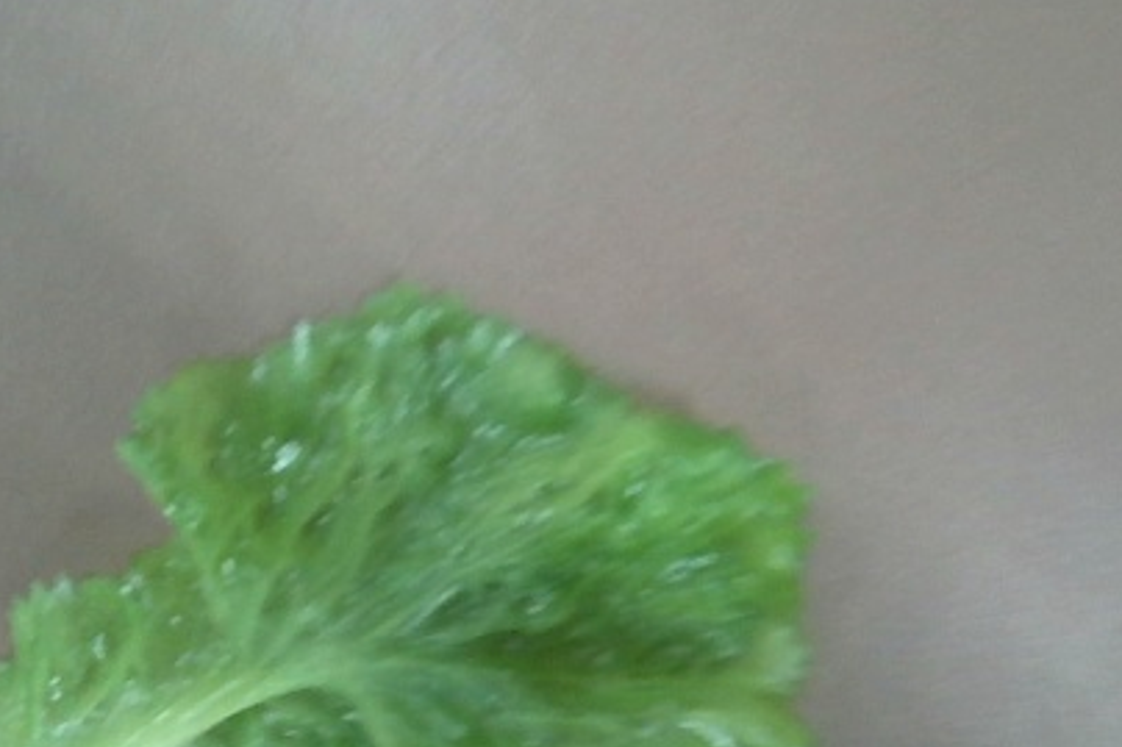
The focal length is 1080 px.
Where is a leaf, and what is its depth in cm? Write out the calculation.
Location: (462, 656)
Edge pixels: (18, 603), (805, 728)
Span in the image = √((805 − 18)² + (728 − 603)²) = 797 px
Physical span ≈ 14.3 cm
Depth = focal length × physical span ÷ span in the image = 1080 × 14.3 ÷ 797 = 19.4 cm
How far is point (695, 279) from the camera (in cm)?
18.9
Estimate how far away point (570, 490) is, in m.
0.185
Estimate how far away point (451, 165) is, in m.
0.185
